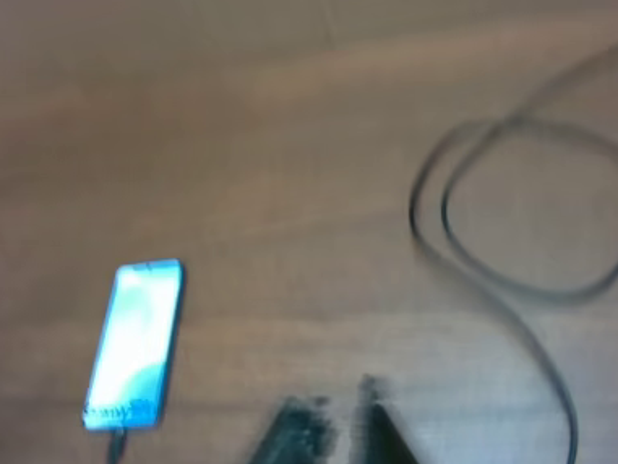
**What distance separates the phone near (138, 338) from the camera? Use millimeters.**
approximately 493 millimeters

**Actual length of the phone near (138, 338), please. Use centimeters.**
approximately 16.2 centimeters

